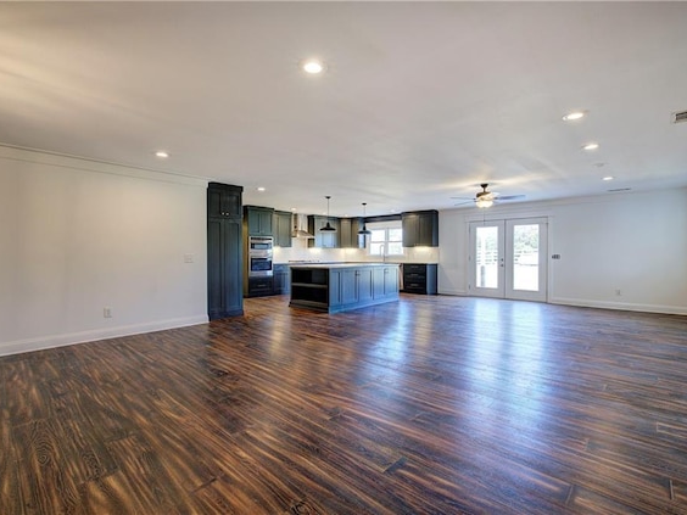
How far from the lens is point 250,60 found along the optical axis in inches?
89.5

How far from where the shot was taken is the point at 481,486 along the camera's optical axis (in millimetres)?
1844

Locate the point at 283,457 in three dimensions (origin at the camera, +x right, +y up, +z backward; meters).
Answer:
(-0.37, -1.20, -2.08)

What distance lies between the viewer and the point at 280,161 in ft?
15.7

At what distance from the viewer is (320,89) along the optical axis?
2.69 m

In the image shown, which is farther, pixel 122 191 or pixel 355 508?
pixel 122 191

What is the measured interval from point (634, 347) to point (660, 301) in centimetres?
366

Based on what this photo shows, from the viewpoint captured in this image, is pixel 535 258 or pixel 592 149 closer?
pixel 592 149

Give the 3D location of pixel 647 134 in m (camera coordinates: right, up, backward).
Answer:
(3.24, 1.31, -3.76)

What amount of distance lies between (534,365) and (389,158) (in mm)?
3016

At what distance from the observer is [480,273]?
31.7 feet

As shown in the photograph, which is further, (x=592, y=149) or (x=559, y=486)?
(x=592, y=149)

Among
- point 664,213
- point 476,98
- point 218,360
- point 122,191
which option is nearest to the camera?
point 476,98

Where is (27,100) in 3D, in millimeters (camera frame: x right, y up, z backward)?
(-2654, 1318, -2857)

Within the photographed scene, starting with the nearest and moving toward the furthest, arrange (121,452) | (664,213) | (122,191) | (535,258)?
(121,452) → (122,191) → (664,213) → (535,258)

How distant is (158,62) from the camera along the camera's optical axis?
7.54 ft

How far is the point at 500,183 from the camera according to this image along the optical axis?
20.3 ft

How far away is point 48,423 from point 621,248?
959 cm

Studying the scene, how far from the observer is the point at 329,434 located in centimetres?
235

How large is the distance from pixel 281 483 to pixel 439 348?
3.02 m

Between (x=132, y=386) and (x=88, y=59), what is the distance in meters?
2.67

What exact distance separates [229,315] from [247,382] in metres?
3.40

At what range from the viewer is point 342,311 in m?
7.23
